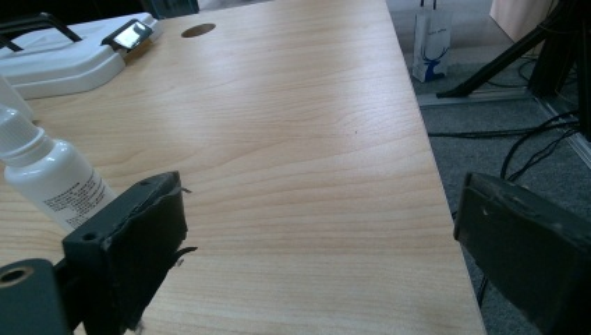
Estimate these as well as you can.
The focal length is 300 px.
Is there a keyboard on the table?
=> No, there isn't.
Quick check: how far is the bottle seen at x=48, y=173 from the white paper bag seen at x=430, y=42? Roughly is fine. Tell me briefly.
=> Approximately 56 in.
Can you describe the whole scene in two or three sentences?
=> A light wood-grain table fills most of the view, with a labelled white bottle and a white case with a metal latch on its left side. Two dark gripper fingers reach in from the lower corners. To the right of the table, there are black cables on a grey floor and a white bag with blue markings further back.
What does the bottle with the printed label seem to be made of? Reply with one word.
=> Plastic
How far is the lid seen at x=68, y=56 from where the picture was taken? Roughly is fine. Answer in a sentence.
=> It's about 13 in away.
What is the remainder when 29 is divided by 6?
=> The remainder is 5.
